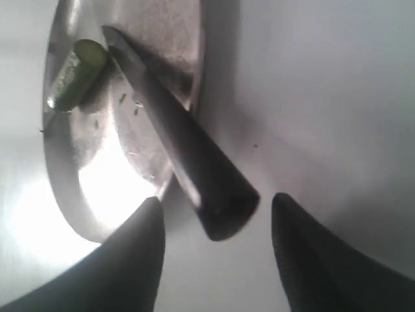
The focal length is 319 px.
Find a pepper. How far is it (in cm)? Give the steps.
Pixel: (75, 72)
Edges: (61, 69), (90, 84)
Span in pixels = sqrt((90 - 61)^2 + (84 - 69)^2) = 33 px
Actual span: about 2.6 cm
Depth = focal length * actual span / span in pixels = 319 * 2.6 / 33 = 25.1 cm
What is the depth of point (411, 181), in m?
0.115
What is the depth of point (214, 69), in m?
0.197
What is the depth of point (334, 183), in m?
0.136
